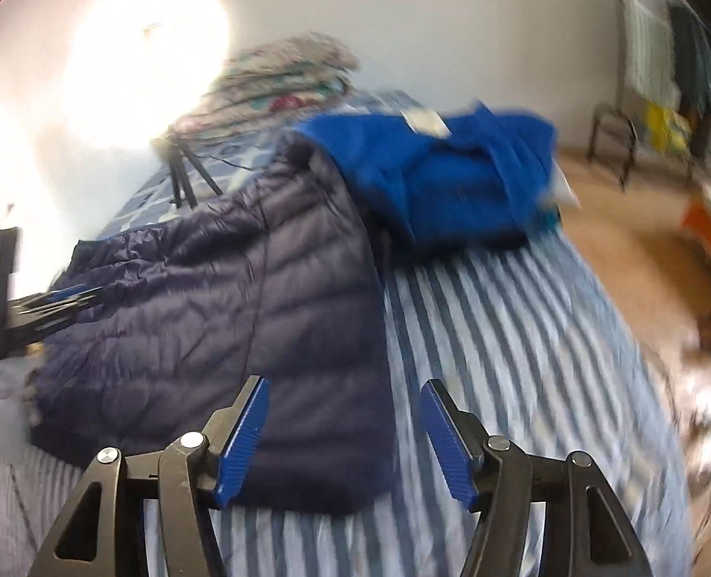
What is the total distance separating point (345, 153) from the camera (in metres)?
0.297

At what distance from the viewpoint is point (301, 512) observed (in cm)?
17.4

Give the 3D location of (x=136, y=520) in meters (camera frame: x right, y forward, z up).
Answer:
(-0.062, 0.050, -0.066)

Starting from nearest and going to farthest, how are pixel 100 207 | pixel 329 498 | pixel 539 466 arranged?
pixel 539 466, pixel 329 498, pixel 100 207

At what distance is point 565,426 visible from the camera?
7.27 inches

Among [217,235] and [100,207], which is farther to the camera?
[100,207]

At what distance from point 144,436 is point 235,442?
201 millimetres

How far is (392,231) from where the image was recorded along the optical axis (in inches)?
11.58

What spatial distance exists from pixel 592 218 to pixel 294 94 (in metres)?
1.256

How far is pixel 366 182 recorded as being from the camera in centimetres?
27.4

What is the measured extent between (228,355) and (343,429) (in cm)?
11.9

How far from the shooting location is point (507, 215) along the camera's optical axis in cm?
25.9

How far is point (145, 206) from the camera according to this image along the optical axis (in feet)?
2.287

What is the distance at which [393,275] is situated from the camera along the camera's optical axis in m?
0.327

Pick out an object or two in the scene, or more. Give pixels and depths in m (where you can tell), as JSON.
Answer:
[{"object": "floor", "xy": [637, 234]}, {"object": "striped bed sheet", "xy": [512, 353], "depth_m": 0.243}, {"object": "bright blue folded garment", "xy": [444, 175], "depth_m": 0.277}]

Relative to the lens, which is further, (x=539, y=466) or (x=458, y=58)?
(x=458, y=58)

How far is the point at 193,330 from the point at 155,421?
0.098 meters

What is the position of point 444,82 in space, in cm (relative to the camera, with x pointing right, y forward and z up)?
(46.0, 123.2, 103.5)
